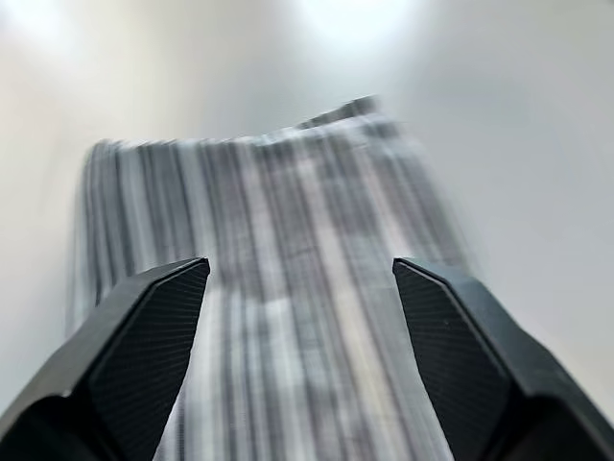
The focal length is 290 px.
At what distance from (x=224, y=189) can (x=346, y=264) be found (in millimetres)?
96

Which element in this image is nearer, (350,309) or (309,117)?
(350,309)

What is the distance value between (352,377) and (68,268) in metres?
0.183

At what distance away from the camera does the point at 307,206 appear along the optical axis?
0.187 metres

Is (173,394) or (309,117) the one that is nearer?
(173,394)

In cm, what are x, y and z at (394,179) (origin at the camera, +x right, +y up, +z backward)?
(5.9, 4.5, -19.2)

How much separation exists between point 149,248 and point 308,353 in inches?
4.68

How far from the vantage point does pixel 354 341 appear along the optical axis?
14.5 cm

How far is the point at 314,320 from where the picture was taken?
0.500 feet

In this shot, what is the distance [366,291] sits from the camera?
0.158m

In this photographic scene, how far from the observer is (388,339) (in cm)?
14.4

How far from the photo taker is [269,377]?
14.1 centimetres

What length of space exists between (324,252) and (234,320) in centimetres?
6.3

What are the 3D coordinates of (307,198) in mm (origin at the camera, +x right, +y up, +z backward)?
(1, 32, -189)

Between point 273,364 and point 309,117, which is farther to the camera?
point 309,117

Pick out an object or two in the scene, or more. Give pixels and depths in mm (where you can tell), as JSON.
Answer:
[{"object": "white table", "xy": [537, 144]}, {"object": "striped T-shirt", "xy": [278, 191], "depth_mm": 193}]

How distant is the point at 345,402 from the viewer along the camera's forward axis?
0.132m

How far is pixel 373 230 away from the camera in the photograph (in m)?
0.176
